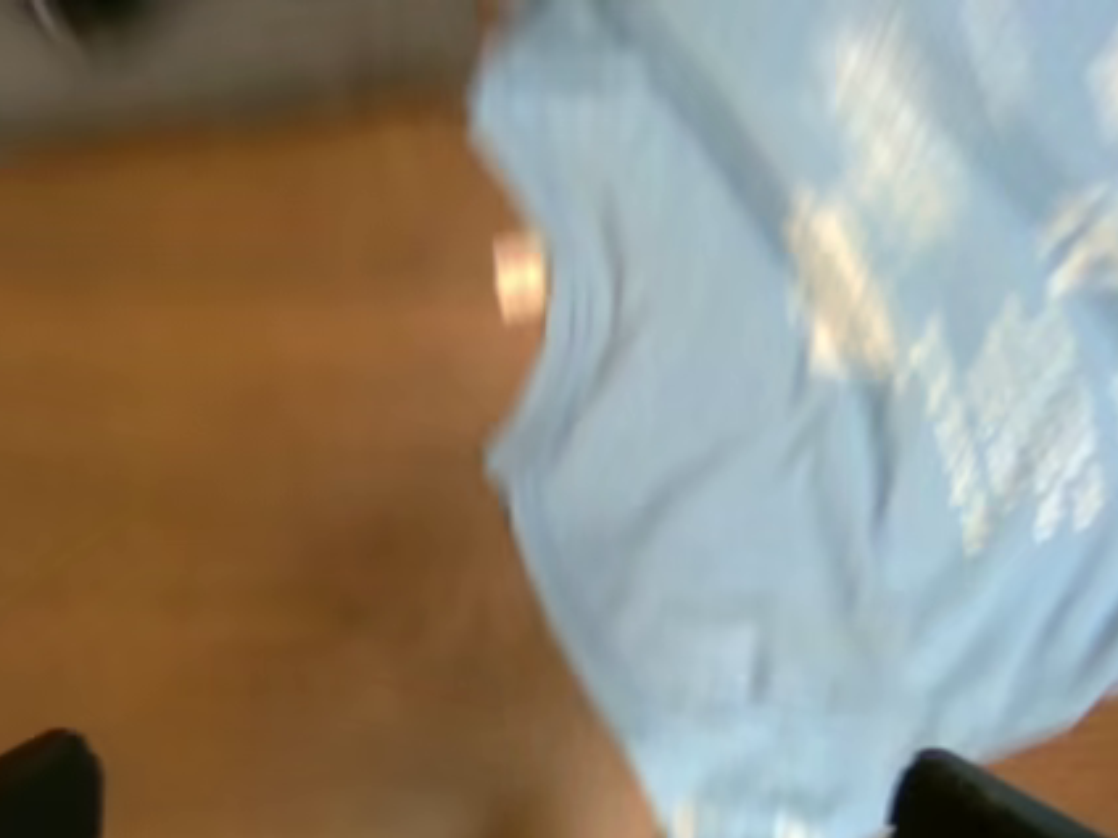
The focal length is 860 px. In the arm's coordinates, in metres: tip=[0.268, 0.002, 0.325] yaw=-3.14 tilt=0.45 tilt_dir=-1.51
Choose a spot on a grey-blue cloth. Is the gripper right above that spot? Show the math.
Grey-blue cloth: at (916, 451)
Spot straight below the gripper: (519, 541)
Error right in the image ≈ 0.195 m
Error up in the image ≈ 0.047 m
Image right, in the arm's axes = (cos(yaw), sin(yaw)) = (cos(-3.14), sin(-3.14)) = (-1.000, -0.002)
Image up, in the arm's axes = (-sin(yaw), cos(yaw)) = (0.002, -1.000)
Move = error right × image right + error up × image up = 0.195 × (-1.000, -0.002) + 0.047 × (0.002, -1.000) = (-0.195, -0.047) m
Target = tip + move = (0.268, 0.002) + (-0.195, -0.047) = (0.073, -0.045) m
Length of the move = √((-0.195)² + (-0.047)²) = 0.201 m
Lined up (within 0.02 m)? 0.201 ≥ 0.02, so no
